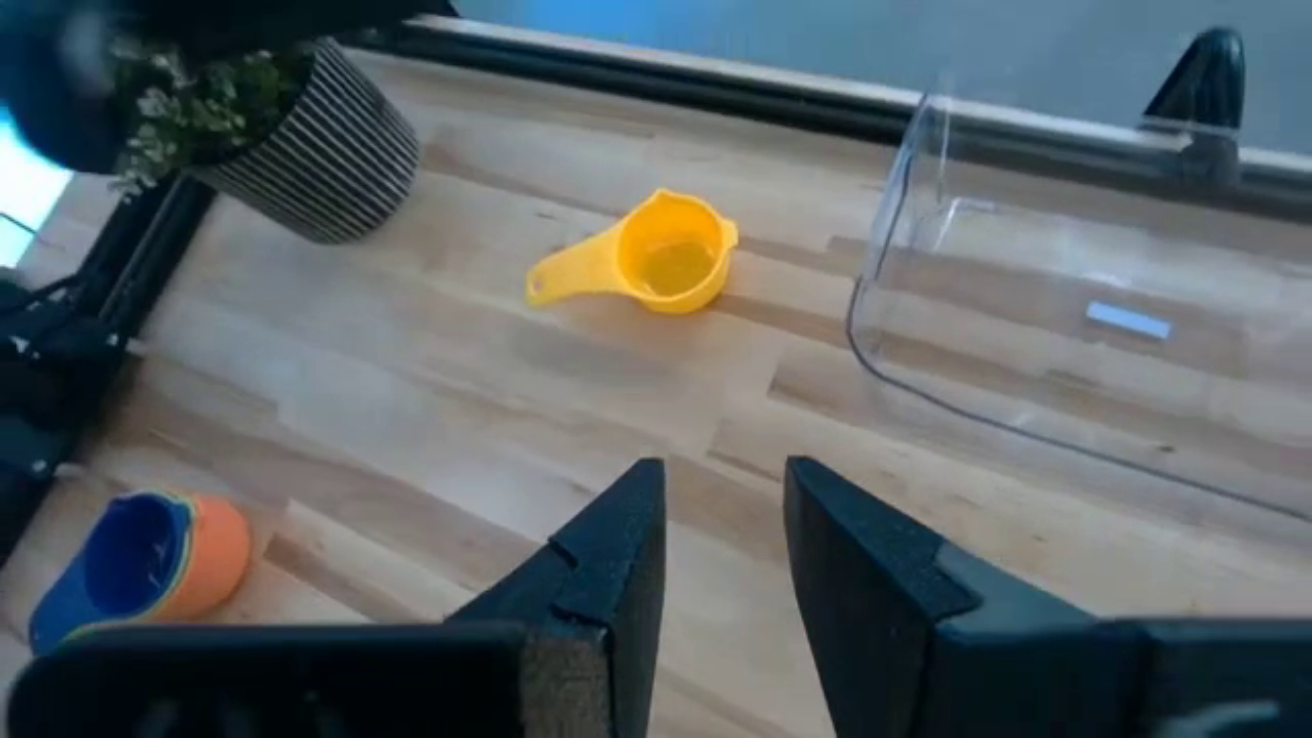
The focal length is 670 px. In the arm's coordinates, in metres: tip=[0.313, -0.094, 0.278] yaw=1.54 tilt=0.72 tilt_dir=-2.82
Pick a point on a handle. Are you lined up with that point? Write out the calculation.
Handle: pixel (577, 273)
Spot straight below the gripper: (835, 555)
Gap right in the picture ≈ -0.144 m
Gap up in the picture ≈ 0.173 m
Picture right, in the arm's axes = (cos(yaw), sin(yaw)) = (cos(1.54), sin(1.54)) = (0.031, 1.000)
Picture up, in the arm's axes = (-sin(yaw), cos(yaw)) = (-1.000, 0.031)
Move = gap right · picture right + gap up · picture up = -0.144 · (0.031, 1.000) + 0.173 · (-1.000, 0.031) = (-0.177, -0.139) m
Target = tip + move = (0.313, -0.094) + (-0.177, -0.139) = (0.136, -0.233) m
Distance to move = √((-0.177)² + (-0.139)²) = 0.225 m
Lined up (within 0.02 m)? 0.225 ≥ 0.02, so no
